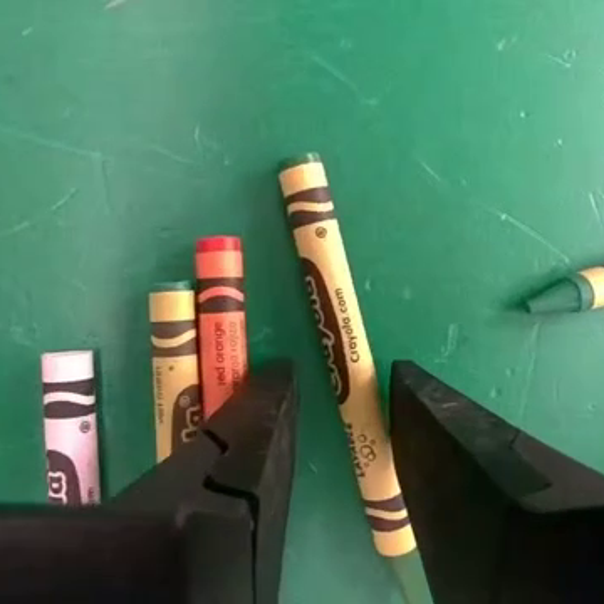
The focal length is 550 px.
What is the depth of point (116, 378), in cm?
9.7
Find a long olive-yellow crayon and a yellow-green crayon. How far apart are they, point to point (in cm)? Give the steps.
Long olive-yellow crayon: pixel (306, 187), depth ≈ 9.9 cm
Yellow-green crayon: pixel (175, 353), depth ≈ 9.1 cm
Difference in the image plane ≈ 3.6 cm
Depth difference = 9.9 - 9.1 = 0.8 cm
Total distance = sqrt(difference in the image plane^2 + depth difference^2) = sqrt(3.6^2 + 0.8^2) = 3.7 cm
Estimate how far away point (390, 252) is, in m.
0.107
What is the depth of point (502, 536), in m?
0.063
